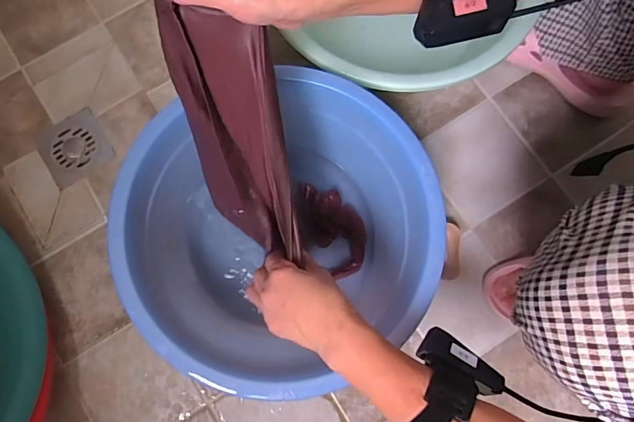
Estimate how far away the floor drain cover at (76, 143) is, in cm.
64.1
